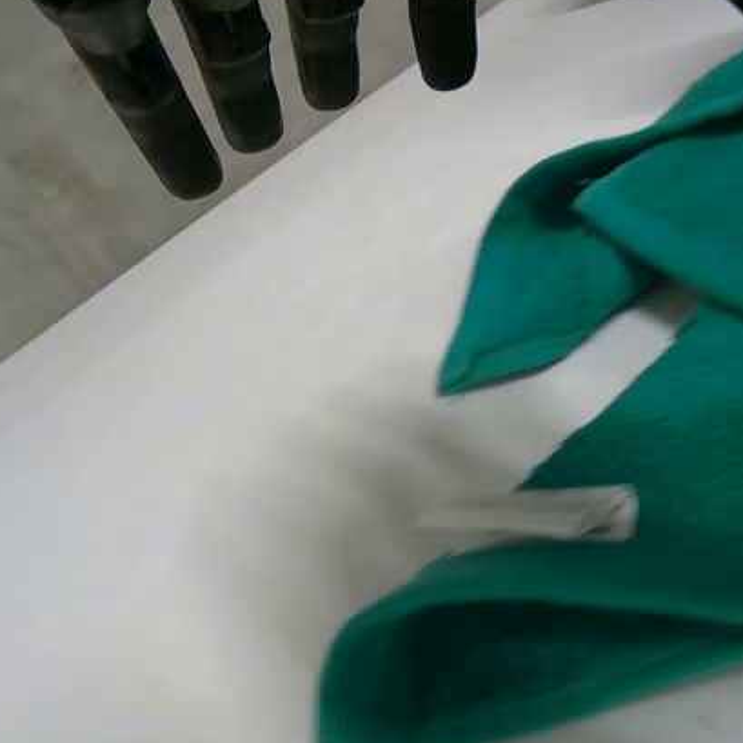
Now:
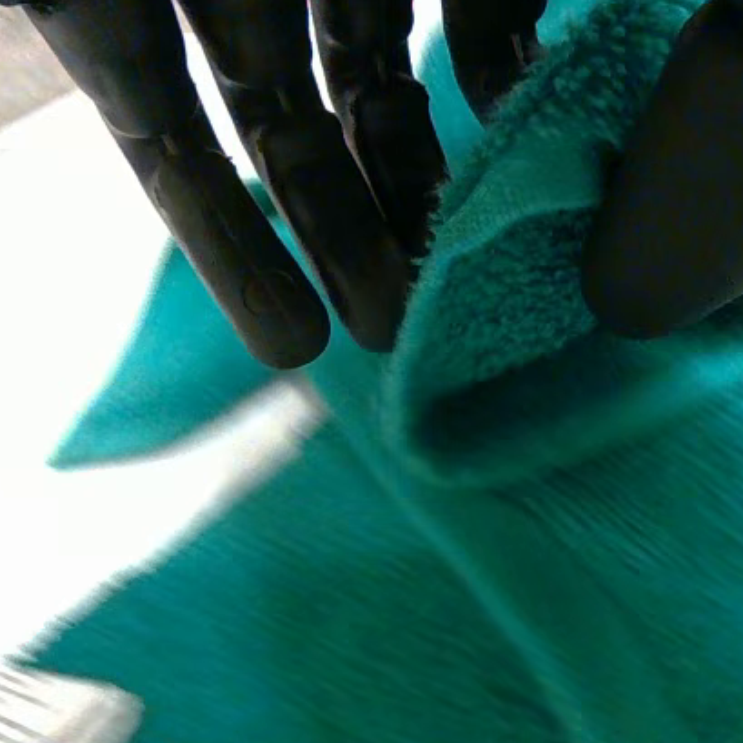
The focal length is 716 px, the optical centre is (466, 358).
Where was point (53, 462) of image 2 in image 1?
[438, 394]
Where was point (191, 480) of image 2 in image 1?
[577, 386]
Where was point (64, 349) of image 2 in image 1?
[398, 322]
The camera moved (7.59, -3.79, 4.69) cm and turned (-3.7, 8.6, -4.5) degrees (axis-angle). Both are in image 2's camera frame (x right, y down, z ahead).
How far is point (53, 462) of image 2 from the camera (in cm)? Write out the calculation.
Match in image 1: (438, 394)
Lens distortion: small
Without the rotation = (438, 394) rotated by (3.7, -8.6, 4.5) degrees = (328, 341)
Shift in x = 328 - 53 = 275 px
Pixels from centre = 328 - 466 = -138 px
Depth = (focal length * move right - pixels from centre * move ahead) / shift = (716 * 7.59 - (-138) * 4.69) / 275 = (5434.44 - (-647.22)) / 275 = 6081.66 / 275 = 22.1 cm
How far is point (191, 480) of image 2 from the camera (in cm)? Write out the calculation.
Match in image 1: (577, 386)
Lens distortion: small
Without the rotation = (577, 386) rotated by (3.7, -8.6, 4.5) degrees = (468, 344)
Shift in x = 468 - 191 = 277 px
Pixels from centre = 468 - 466 = 2 px
Depth = (focal length * move right - pixels from centre * move ahead) / shift = (716 * 7.59 - 2 * 4.69) / 277 = (5434.44 - 9.38) / 277 = 5425.06 / 277 = 19.6 cm
